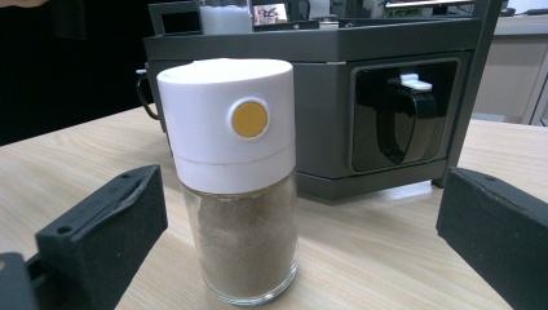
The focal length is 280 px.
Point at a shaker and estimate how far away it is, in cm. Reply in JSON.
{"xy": [226, 96], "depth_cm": 9.9}
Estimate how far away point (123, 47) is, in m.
0.82
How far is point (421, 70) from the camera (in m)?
0.20
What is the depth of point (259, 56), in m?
0.21
